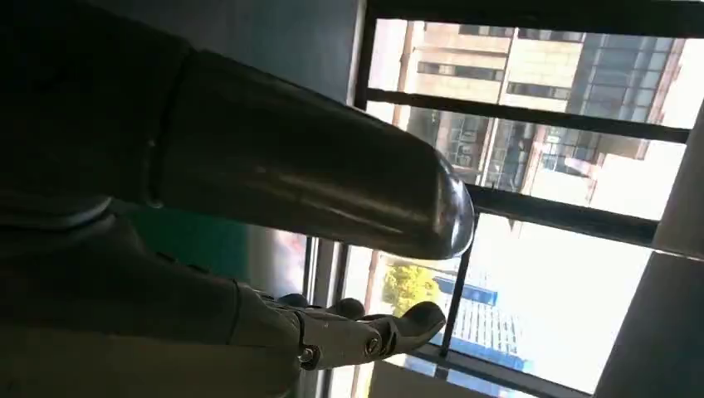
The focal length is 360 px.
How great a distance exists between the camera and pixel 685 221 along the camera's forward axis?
1339mm

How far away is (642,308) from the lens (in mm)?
1443

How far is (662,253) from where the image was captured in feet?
4.533

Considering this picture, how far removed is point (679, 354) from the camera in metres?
1.408

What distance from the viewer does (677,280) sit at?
1379mm

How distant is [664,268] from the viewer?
1.391 meters

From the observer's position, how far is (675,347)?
141.1 cm
